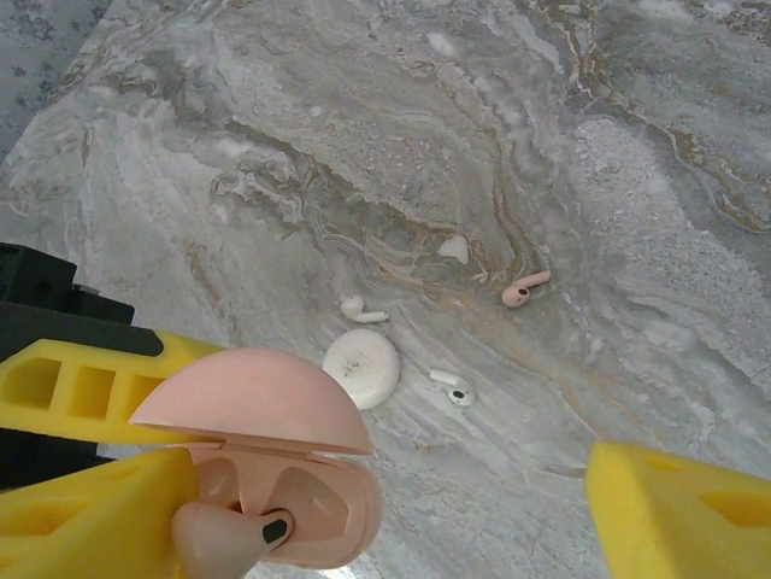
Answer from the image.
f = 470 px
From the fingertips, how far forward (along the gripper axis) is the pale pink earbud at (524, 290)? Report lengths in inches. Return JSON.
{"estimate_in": 7.2}
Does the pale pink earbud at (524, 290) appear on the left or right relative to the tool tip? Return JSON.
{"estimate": "right"}
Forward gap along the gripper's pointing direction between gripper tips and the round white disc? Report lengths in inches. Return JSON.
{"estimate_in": 6.7}
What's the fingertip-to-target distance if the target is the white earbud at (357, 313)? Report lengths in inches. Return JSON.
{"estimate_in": 8.8}
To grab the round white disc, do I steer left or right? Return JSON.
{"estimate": "left"}
